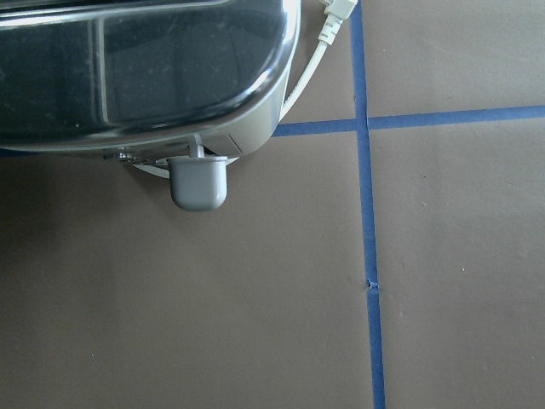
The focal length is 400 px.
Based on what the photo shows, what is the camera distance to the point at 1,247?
0.33 m

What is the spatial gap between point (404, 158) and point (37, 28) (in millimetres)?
271

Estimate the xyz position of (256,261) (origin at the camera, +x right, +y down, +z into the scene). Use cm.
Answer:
(-1.4, 4.5, 33.1)

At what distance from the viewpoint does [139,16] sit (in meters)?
0.14

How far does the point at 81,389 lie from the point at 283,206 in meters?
0.23

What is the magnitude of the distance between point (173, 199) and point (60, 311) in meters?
0.21

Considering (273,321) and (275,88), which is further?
(273,321)

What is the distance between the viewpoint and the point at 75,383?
1.094ft

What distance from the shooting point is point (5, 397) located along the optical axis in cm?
33.3

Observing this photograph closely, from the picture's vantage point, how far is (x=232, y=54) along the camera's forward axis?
14.1cm

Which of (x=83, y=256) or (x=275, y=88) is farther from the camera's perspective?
(x=83, y=256)

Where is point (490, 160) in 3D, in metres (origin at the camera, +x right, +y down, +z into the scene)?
(0.182, -0.038, 0.329)

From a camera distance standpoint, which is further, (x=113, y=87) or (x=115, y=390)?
(x=115, y=390)

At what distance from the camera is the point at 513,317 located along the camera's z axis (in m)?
0.34

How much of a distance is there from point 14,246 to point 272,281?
0.709 ft

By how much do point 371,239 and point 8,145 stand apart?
0.26m

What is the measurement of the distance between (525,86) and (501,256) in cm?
14.2

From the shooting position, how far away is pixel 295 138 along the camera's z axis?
327mm

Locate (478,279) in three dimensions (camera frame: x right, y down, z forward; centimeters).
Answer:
(17.3, 6.2, 33.4)

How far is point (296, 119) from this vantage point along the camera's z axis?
32.6 cm

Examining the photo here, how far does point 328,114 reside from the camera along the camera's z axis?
32.6cm
